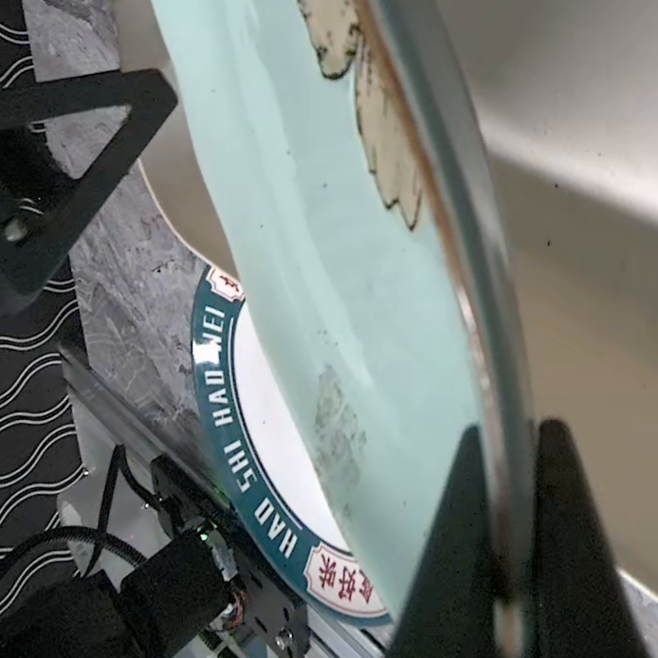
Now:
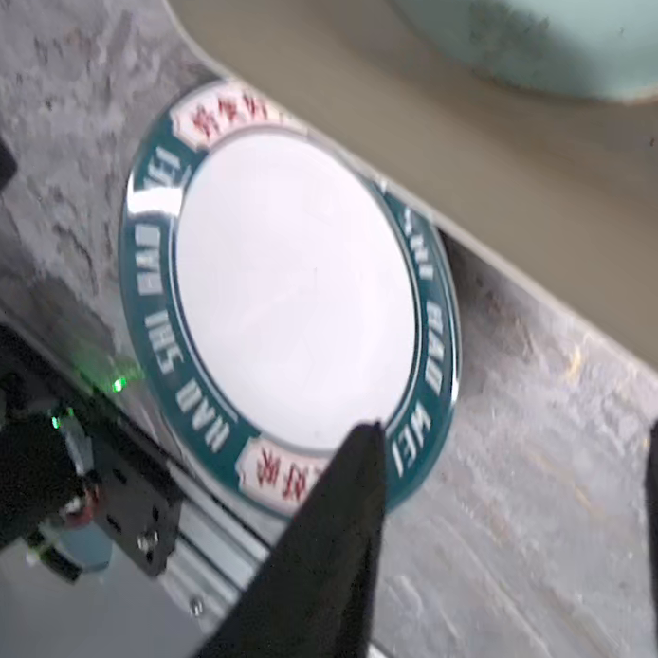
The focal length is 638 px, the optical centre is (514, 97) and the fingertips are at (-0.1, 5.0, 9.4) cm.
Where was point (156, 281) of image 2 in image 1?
[227, 414]
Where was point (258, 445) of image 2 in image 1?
[319, 550]
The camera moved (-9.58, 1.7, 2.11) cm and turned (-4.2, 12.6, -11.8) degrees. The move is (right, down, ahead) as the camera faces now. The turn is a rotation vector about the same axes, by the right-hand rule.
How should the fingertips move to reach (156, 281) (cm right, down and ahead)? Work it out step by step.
In image 1: (227, 414)
Lens distortion: small
Corrected for the turn = (227, 414) rotated by (4.2, -12.6, 11.8) degrees = (-14, 312)
Shift in x = -14 − 156 = -170 px
Pixels from centre = -14 − 514 = -528 px
Depth = (focal length × move right − pixels from centre × move ahead) ÷ shift = (638 × (-9.58) − (-528) × 2.11) ÷ (-170) = (-6112.04 − (-1114.08)) ÷ (-170) = -4997.96 ÷ (-170) = 29.4 cm
Right of the camera ≈ -16.5 cm
Down from the camera ≈ 7.9 cm
From the fingertips = (right, down, depth) − fingertips = (-16.5, 7.9, 29.4) − (-0.1, 5.0, 9.4) = (-16.4, 2.9, 20.0) cm
Between the fingers? no
